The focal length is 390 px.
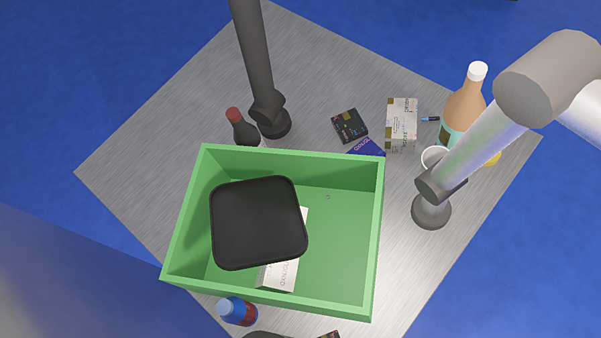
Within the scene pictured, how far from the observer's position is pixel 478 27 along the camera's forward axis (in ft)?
6.877

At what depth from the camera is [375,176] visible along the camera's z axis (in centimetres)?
84.4

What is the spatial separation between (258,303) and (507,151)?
0.666 meters

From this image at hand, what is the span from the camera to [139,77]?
239.4cm

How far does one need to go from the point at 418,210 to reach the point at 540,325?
1.006 meters

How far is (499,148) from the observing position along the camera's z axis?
1.592ft

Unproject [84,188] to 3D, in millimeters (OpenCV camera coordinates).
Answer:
(-1161, 106, 2113)

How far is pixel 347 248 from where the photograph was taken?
883 millimetres

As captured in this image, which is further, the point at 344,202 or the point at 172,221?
the point at 172,221

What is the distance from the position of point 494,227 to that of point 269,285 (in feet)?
4.030

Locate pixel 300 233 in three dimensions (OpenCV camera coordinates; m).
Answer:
(-0.001, 0.127, 0.780)

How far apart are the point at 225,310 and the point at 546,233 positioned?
4.690ft

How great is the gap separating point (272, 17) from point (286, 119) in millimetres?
414

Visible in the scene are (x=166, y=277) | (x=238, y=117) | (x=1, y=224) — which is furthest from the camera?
(x=1, y=224)

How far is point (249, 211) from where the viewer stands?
2.696 ft

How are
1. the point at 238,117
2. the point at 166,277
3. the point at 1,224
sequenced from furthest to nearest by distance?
the point at 1,224 > the point at 238,117 > the point at 166,277

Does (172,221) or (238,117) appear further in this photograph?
(172,221)

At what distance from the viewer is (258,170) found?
931 mm

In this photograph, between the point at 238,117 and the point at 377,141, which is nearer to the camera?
the point at 238,117

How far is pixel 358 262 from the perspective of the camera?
34.05 inches

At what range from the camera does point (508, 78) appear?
363mm

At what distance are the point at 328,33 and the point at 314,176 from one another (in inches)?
19.68

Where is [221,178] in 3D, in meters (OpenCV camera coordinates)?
(-0.193, 0.024, 0.957)
